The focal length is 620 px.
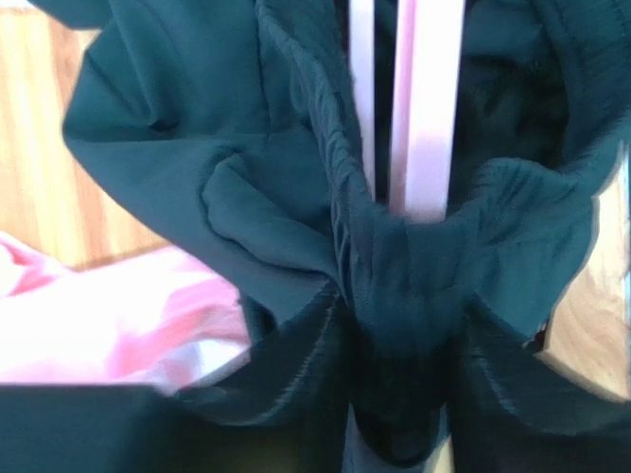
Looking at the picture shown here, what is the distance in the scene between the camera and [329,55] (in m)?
0.15

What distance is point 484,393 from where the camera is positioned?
0.08 metres

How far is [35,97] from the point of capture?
13.02 inches

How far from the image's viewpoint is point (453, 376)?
0.12 m

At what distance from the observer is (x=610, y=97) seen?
155 mm

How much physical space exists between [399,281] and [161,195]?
115mm

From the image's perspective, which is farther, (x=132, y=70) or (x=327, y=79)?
(x=132, y=70)

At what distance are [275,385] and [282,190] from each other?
0.379ft

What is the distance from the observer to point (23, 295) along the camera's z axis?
33.4cm

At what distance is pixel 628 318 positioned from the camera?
0.874 ft

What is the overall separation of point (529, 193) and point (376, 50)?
2.14 inches

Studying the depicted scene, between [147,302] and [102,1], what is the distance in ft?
0.46

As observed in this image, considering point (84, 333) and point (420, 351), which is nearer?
point (420, 351)

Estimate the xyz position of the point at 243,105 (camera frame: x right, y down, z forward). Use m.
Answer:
(-0.027, -0.050, 0.239)

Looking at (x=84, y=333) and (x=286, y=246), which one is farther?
(x=84, y=333)

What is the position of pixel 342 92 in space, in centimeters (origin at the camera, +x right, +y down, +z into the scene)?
(0.7, -3.3, 14.1)

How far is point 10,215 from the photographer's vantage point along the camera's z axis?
0.35 metres

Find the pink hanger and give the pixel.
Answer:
[422, 43]
